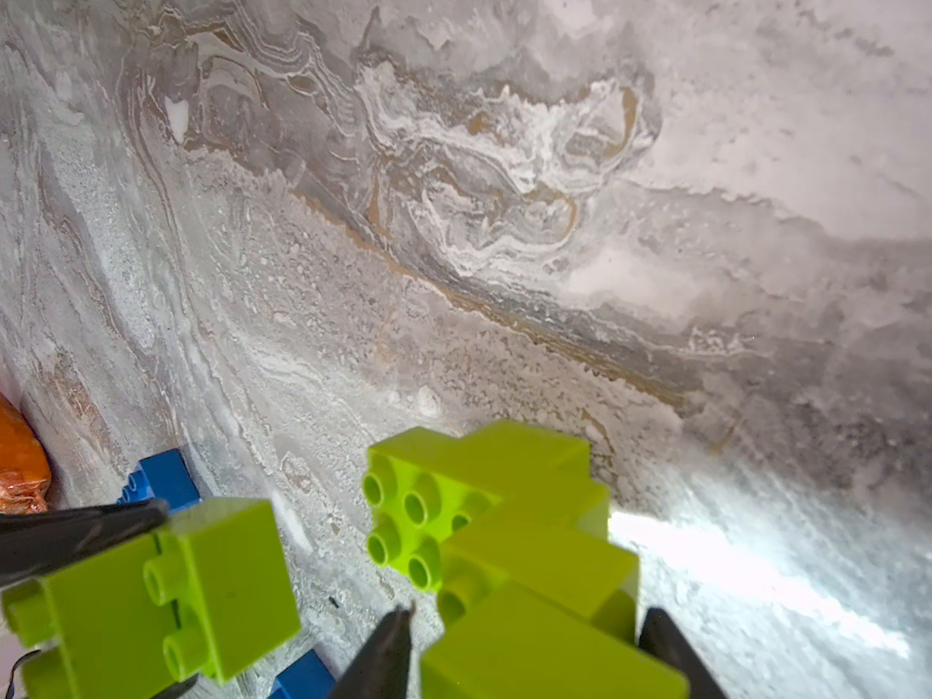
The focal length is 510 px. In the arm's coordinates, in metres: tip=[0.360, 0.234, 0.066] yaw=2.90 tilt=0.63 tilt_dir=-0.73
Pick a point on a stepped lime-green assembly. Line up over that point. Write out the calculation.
Stepped lime-green assembly: at (537, 556)
Spot straight below the gripper: (629, 513)
Error right in the image ≈ 0.002 m
Error up in the image ≈ 0.016 m, ignoring height (the point only appears below the landing spot because of the viewpoint)
Image right, in the arm's axes = (cos(yaw), sin(yaw)) = (cos(2.90), sin(2.90)) = (-0.971, 0.239)
Image up, in the arm's axes = (-sin(yaw), cos(yaw)) = (-0.239, -0.971)
Move = error right × image right + error up × image up = 0.002 × (-0.971, 0.239) + 0.016 × (-0.239, -0.971) = (-0.006, -0.015) m
Goal = tip + move = (0.360, 0.234) + (-0.006, -0.015) = (0.354, 0.219) m
Distance to move = √((-0.006)² + (-0.015)²) = 0.016 m
Already lined up (within 0.02 m)? 0.016 < 0.02, so yes
